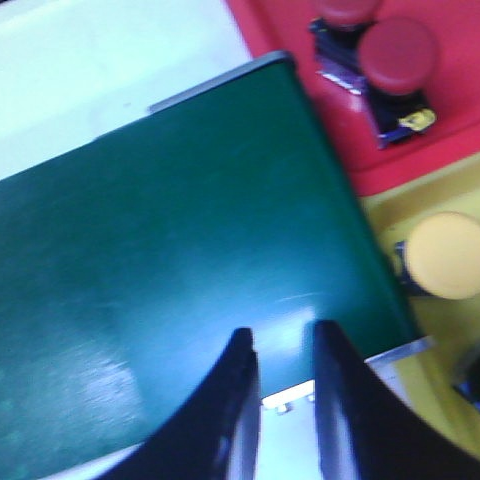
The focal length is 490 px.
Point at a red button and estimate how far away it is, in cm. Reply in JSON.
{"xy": [399, 47], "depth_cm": 23.5}
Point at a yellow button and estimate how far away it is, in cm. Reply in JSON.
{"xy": [450, 250], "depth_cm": 21.2}
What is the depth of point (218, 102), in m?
0.249
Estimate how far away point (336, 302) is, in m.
0.222
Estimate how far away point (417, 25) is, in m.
0.235
